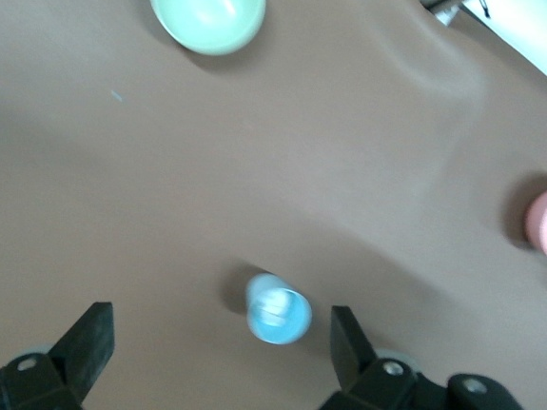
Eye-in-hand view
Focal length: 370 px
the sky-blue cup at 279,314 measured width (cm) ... 8.2
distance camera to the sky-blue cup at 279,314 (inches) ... 19.6
